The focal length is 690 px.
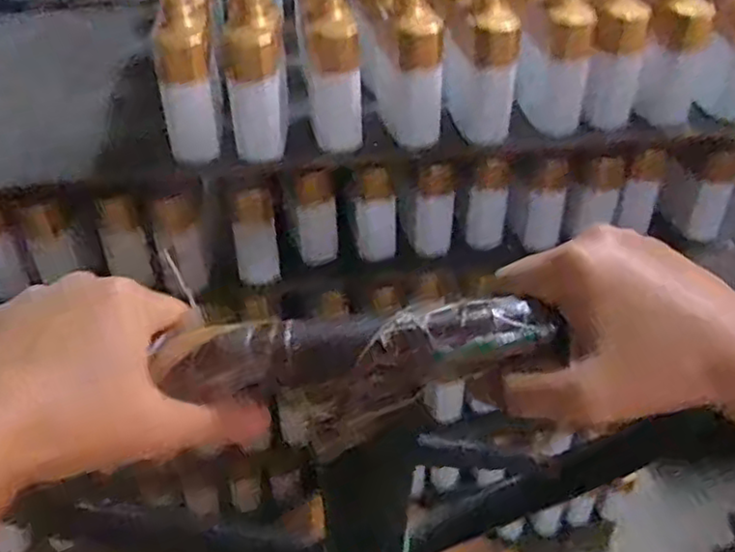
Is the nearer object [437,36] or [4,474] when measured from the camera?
[4,474]

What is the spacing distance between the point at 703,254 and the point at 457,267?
32.7 centimetres

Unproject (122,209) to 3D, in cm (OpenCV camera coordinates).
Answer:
(-28.5, -7.7, 80.9)

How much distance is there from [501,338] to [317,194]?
0.600 metres

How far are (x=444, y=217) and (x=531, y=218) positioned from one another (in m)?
0.113

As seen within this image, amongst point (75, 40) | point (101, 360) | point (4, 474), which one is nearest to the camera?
point (4, 474)

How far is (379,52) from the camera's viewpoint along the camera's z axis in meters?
0.801

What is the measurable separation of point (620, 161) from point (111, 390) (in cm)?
75.6

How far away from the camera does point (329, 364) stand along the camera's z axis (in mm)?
289

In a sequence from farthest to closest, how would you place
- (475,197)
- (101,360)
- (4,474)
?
(475,197), (101,360), (4,474)

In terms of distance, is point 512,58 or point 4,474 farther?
point 512,58

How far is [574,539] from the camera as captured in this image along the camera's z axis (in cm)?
130.6

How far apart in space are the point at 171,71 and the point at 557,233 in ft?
1.674

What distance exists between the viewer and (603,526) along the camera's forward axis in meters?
1.302

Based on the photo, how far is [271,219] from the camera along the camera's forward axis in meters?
0.844

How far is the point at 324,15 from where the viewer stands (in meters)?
0.716

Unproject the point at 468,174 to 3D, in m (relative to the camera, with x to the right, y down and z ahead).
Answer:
(0.125, -0.125, 0.845)

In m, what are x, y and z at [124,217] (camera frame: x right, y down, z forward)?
(-0.283, -0.069, 0.810)

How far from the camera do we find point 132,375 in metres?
0.256

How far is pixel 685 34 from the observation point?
29.84 inches

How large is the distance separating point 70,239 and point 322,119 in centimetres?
34.2

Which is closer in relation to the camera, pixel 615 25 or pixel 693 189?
pixel 615 25

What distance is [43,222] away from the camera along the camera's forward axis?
82.2cm
